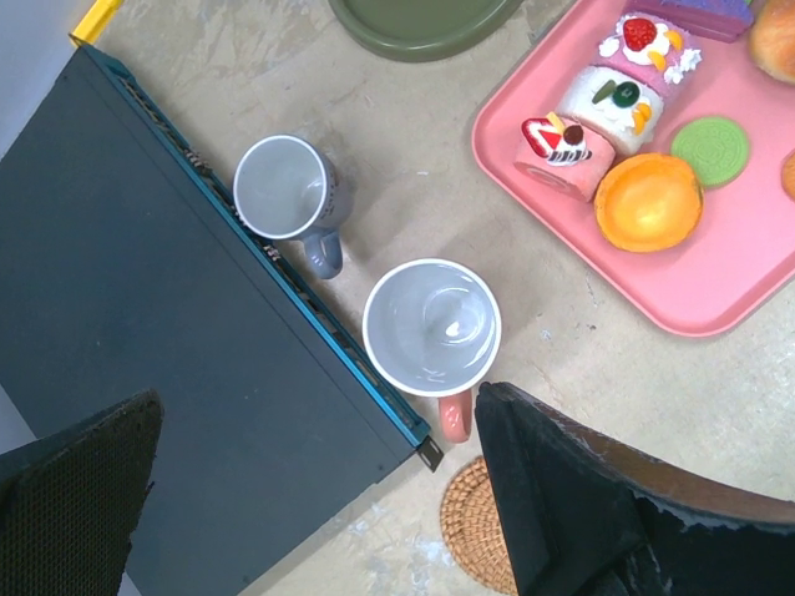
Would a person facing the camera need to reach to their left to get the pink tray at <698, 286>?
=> Yes.
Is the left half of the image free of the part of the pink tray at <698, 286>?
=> Yes.
